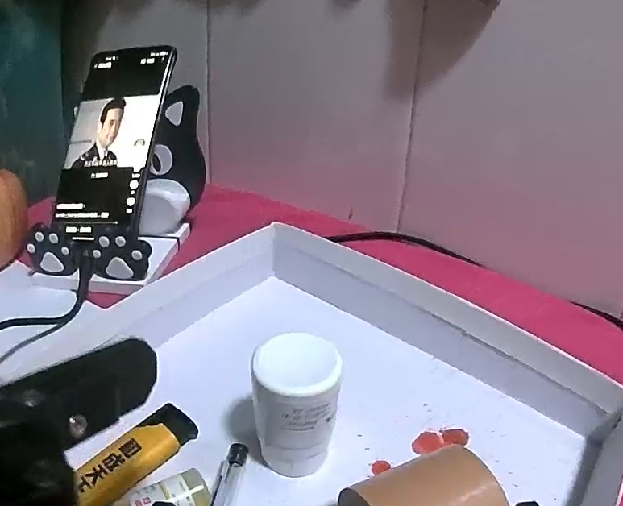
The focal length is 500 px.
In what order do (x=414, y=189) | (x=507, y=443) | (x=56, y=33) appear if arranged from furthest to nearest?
(x=56, y=33) > (x=414, y=189) > (x=507, y=443)

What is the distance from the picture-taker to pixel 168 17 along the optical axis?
0.426 m

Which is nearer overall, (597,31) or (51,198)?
(597,31)

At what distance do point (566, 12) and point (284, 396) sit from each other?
0.297 m

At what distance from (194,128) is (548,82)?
0.252m

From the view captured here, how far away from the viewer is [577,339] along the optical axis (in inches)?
12.03

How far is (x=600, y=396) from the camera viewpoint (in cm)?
21.8

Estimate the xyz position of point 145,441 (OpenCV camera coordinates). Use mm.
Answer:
(-76, 81, 203)

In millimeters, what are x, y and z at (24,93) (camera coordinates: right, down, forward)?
(-284, -178, 424)

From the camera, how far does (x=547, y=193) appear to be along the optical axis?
32.8cm

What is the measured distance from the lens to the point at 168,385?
252 millimetres

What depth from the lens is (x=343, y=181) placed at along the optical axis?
413mm

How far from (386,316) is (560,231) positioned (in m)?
0.153

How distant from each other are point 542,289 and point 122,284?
1.014 ft

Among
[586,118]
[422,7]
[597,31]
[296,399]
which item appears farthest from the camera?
[422,7]

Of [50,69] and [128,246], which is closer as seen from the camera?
[128,246]

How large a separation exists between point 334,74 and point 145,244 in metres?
0.194

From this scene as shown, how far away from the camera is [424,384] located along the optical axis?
0.260 metres

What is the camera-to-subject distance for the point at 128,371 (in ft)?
0.365

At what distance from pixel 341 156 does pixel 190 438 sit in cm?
26.3

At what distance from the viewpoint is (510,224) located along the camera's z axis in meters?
0.352

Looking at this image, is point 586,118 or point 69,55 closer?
point 586,118

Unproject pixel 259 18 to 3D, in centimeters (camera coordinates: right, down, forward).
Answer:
(-4.6, -20.2, 38.6)
